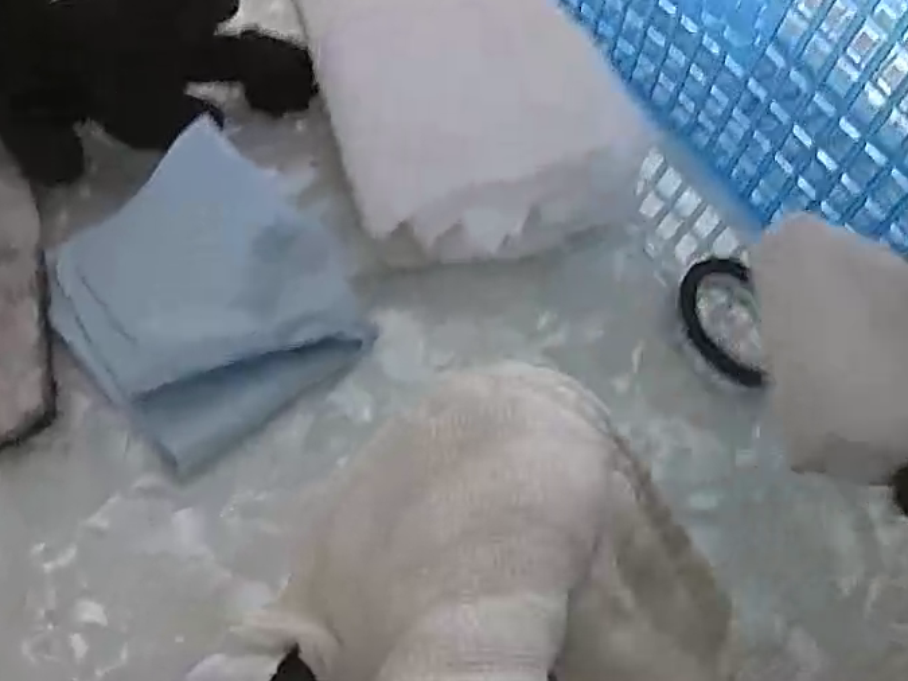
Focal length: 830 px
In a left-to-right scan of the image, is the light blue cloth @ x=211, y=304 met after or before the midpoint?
Before
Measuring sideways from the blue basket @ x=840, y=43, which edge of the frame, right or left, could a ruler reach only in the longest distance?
Left
